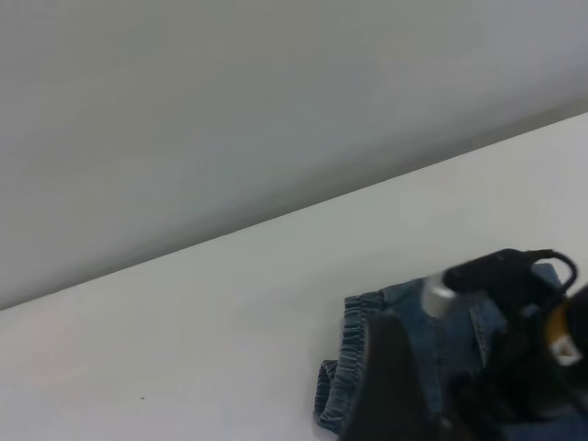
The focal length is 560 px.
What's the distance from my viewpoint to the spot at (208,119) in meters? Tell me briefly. The depth of the spot at (208,119) is 0.557m.
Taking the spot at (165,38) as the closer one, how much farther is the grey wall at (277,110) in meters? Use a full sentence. Measured from the camera, the grey wall at (277,110) sits behind the spot at (165,38) by 0.112m.
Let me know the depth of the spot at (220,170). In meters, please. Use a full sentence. Looking through the camera, the spot at (220,170) is about 0.621m away.
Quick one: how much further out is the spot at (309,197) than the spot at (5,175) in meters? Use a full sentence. Along the viewing axis, the spot at (309,197) lies beyond the spot at (5,175) by 0.184m.
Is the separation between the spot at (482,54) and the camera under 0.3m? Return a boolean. false
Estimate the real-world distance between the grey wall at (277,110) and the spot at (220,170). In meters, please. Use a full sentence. Taking depth into account, the grey wall at (277,110) and the spot at (220,170) are 0.095m apart.
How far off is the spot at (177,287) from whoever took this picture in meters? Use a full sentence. Relative to the camera, the spot at (177,287) sits at a depth of 0.632m.
